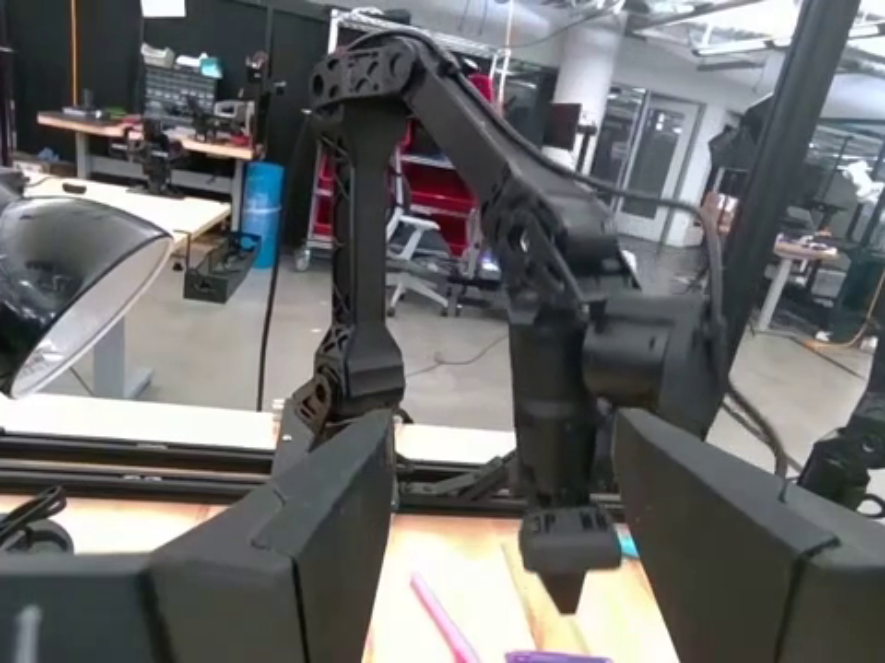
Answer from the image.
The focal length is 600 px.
Do we move right or left to line up with the pink marker?
A) left
B) right
=> A
Estimate how much forward motion is left before the fingertips draw even with the pink marker.
A) 31 centimeters
B) 17 centimeters
=> A
As viewed from the wrist camera, by how much is the pink marker above or below the gripper's line?
A) up: 32 centimeters
B) down: 32 centimeters
=> B
